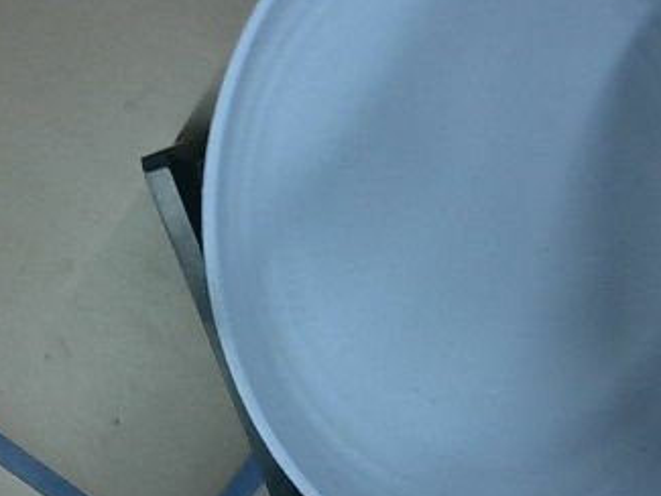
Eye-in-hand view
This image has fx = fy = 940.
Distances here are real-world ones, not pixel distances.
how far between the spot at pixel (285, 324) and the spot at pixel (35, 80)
approx. 11.4 cm
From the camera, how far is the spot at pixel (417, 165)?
approx. 30.6 cm
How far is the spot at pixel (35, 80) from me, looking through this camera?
approx. 29.7 cm
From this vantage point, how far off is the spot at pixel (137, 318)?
approx. 30.9 cm
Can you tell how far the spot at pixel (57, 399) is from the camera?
approx. 31.4 cm
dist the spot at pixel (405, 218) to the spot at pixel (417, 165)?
approx. 1.7 cm
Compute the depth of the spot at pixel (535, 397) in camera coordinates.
approx. 31.8 cm
